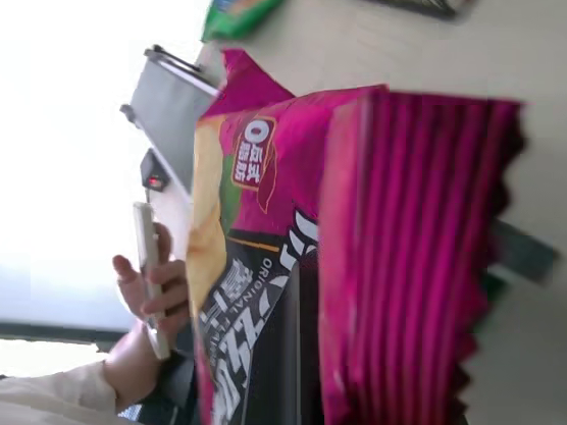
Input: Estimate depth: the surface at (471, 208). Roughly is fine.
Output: Around 55 mm
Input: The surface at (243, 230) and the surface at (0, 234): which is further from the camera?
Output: The surface at (0, 234)
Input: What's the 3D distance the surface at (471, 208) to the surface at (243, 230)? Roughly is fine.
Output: Around 84 mm
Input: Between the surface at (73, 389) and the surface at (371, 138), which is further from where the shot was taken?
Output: The surface at (73, 389)
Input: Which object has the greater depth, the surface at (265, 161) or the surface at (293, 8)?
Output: The surface at (293, 8)
